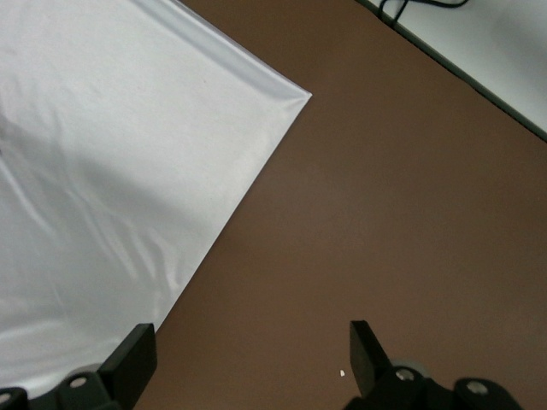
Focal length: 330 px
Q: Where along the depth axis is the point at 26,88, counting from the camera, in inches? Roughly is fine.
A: Around 19 in.
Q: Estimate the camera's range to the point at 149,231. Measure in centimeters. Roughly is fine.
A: Around 52 cm.
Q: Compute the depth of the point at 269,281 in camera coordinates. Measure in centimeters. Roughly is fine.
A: Around 54 cm.
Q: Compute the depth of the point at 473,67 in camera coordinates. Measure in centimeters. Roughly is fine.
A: Around 55 cm.
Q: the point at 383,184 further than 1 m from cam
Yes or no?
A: No.
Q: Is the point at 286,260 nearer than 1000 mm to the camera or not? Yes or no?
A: Yes.
